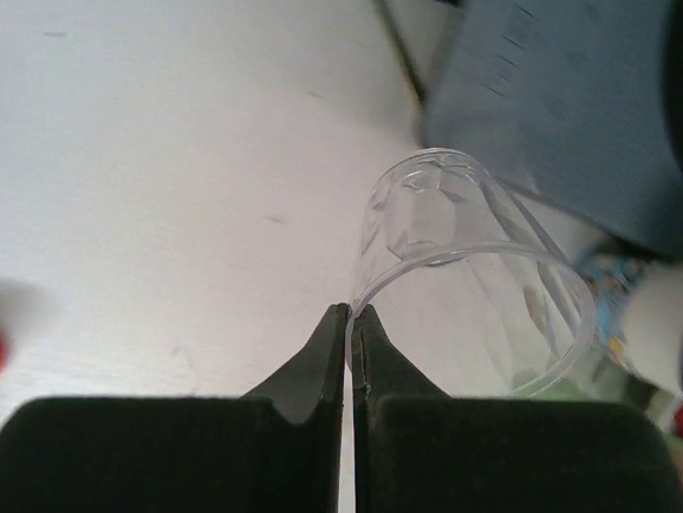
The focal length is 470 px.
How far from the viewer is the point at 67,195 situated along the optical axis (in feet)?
0.754

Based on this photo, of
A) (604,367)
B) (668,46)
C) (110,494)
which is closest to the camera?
(110,494)

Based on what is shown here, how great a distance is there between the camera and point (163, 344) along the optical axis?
0.255 m

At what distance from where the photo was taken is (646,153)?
26.5 cm

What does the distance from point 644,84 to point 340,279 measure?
204 millimetres

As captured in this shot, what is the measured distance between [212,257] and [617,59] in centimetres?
24.5

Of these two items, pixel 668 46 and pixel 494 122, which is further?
pixel 668 46

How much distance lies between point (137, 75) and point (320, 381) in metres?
0.206

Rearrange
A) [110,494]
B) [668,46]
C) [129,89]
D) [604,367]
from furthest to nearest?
1. [604,367]
2. [668,46]
3. [129,89]
4. [110,494]

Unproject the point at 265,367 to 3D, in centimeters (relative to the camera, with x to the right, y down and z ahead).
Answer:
(-4.5, 6.5, 27.3)

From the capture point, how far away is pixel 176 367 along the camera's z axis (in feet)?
0.849

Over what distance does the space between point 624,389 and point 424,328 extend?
0.749ft

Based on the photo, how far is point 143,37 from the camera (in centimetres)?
22.8

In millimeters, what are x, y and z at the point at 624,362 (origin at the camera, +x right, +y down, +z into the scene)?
(176, 66, 283)

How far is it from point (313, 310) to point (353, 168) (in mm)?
86

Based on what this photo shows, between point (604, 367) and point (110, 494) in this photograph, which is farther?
point (604, 367)

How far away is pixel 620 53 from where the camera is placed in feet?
0.815

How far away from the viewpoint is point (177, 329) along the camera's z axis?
25.5cm

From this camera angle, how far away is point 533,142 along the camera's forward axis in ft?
0.800

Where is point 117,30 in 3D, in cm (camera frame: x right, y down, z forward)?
(-10.8, -10.9, 22.4)

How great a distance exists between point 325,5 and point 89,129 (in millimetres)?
137

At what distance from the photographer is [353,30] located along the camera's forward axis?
0.834 ft

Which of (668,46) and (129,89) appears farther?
(668,46)
